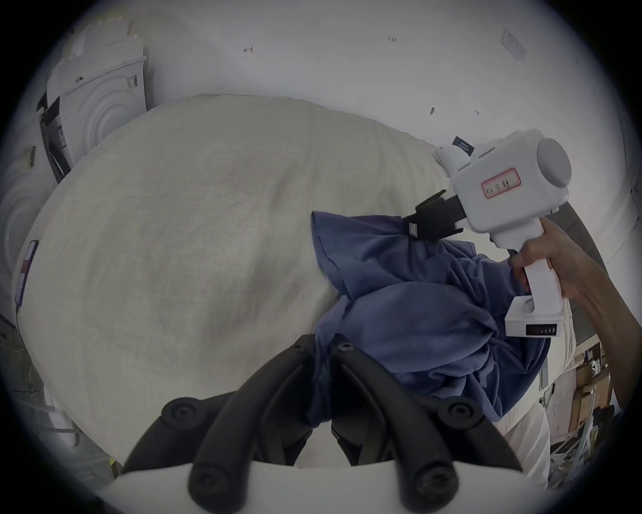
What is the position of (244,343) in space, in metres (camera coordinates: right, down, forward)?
(-0.064, 0.072, 0.141)

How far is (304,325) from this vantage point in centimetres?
16.1

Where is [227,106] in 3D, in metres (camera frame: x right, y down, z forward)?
(-0.325, -0.528, 0.472)

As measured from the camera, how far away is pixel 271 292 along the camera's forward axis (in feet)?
0.56

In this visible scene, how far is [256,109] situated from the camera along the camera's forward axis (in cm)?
47.0

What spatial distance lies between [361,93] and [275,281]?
1001 millimetres

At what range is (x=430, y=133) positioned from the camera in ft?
2.66

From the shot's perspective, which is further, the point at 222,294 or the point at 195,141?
the point at 195,141

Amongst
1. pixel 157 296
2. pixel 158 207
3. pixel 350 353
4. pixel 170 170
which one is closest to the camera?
pixel 350 353

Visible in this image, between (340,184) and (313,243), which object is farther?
(340,184)

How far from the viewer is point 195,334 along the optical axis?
13.3 cm

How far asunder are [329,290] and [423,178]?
1.282ft

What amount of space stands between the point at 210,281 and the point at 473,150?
144.7 centimetres

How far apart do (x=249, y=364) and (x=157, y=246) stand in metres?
0.17

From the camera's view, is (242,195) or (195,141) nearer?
(242,195)

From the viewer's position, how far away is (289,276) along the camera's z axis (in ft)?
0.60

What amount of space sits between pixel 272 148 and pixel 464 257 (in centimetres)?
37.4

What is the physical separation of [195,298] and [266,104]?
71.1 centimetres

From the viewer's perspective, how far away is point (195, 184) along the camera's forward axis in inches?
8.88

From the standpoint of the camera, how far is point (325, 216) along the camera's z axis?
21.8 centimetres

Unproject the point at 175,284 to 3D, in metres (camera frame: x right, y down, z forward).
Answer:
(-0.143, 0.026, 0.150)

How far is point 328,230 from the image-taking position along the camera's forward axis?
0.21 meters

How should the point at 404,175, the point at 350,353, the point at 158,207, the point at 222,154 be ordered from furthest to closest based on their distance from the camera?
the point at 404,175
the point at 222,154
the point at 158,207
the point at 350,353
